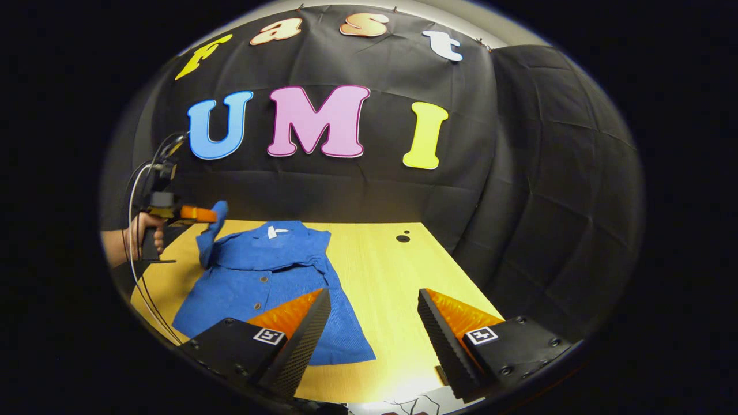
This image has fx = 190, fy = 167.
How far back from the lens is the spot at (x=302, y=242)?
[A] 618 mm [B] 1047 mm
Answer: A
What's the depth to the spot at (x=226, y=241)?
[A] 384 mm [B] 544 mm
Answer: B
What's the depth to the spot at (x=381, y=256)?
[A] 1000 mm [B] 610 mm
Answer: B
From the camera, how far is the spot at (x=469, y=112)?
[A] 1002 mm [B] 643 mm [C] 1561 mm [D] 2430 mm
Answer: B
